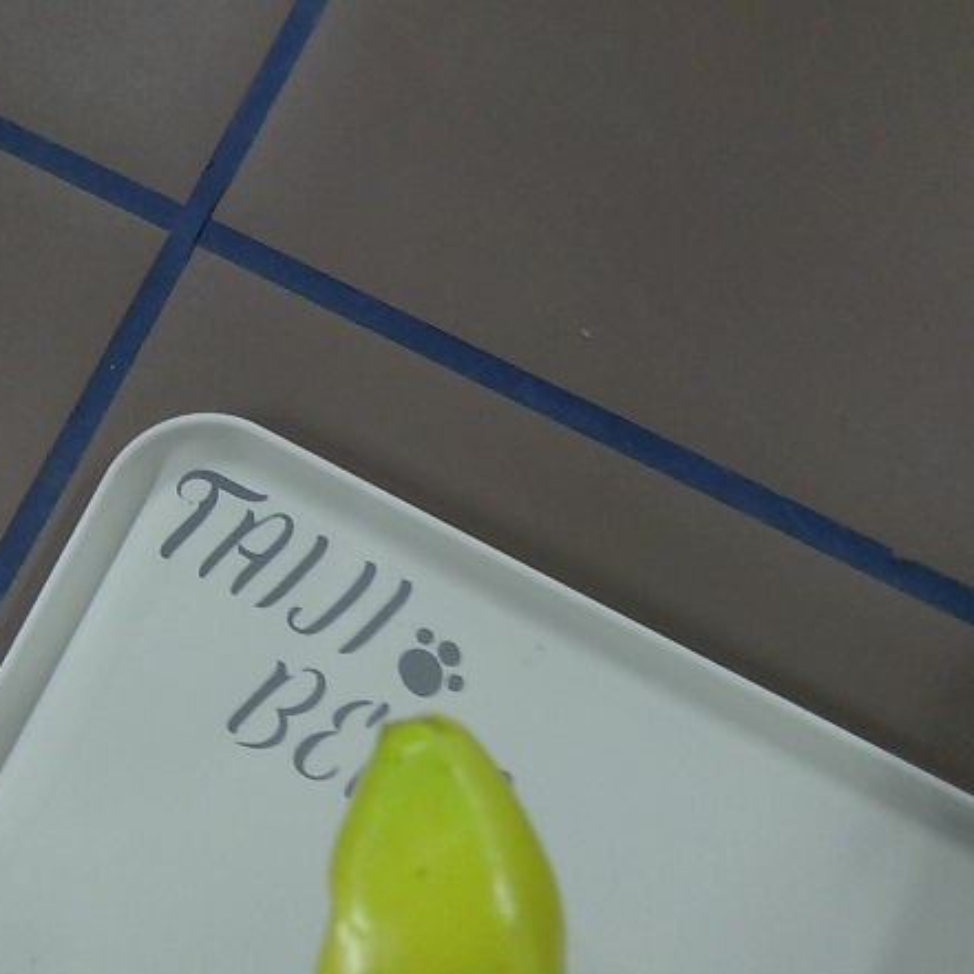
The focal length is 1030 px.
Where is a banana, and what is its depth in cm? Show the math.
Pixel: (440, 966)
Edge pixels: (330, 887), (555, 887)
Size in the image = 555 - 330 = 225 px
Physical size: about 3.3 cm
Distance from the camera = focal length * physical size / size in the image = 1030 * 3.3 / 225 = 15.1 cm
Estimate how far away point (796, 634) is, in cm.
29.7
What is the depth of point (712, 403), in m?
0.307
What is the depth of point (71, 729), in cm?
31.0
